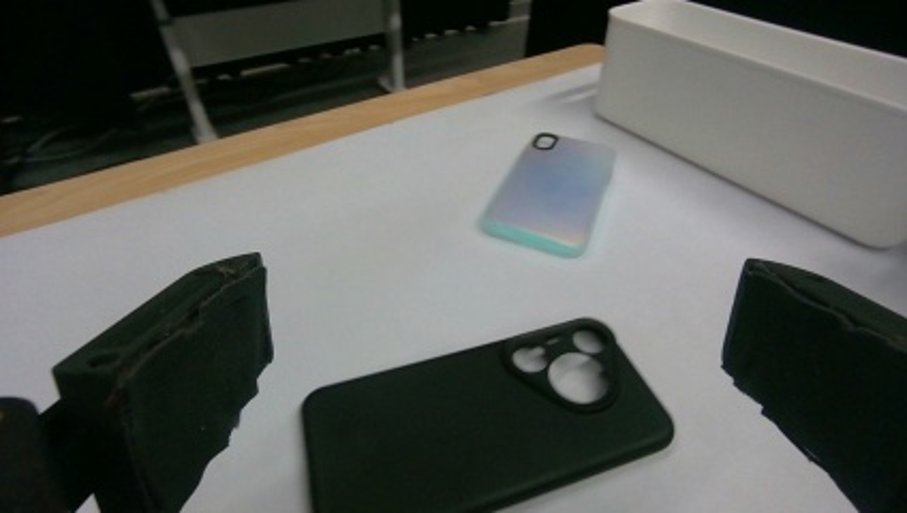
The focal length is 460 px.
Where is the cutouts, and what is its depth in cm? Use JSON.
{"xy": [563, 362], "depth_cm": 23.5}
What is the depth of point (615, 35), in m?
0.398
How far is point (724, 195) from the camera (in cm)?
36.5
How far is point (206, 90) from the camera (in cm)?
191.5
